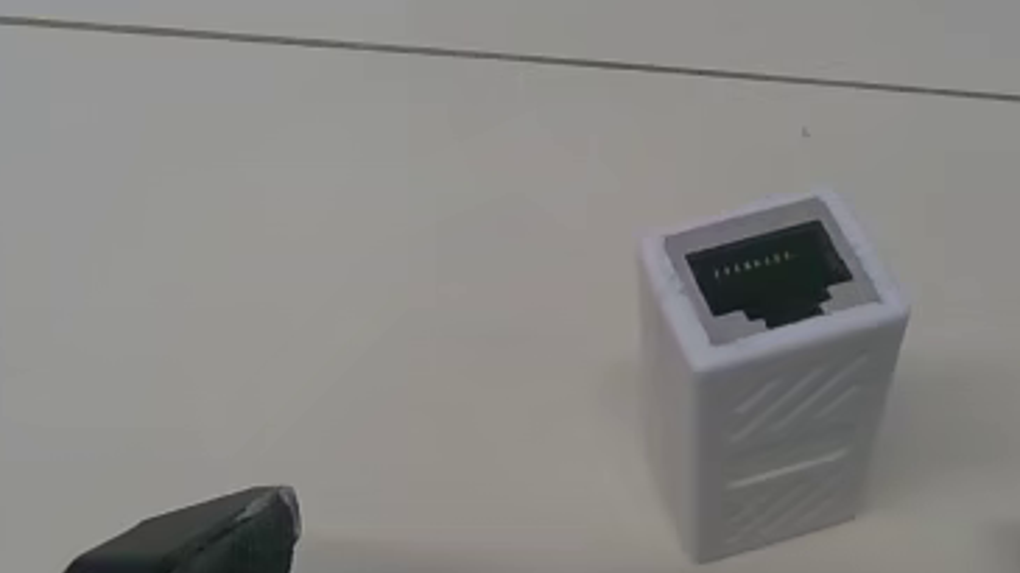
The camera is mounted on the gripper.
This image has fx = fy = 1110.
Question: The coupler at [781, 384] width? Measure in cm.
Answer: ~2.5 cm

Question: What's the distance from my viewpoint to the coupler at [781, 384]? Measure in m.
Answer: ~0.092 m

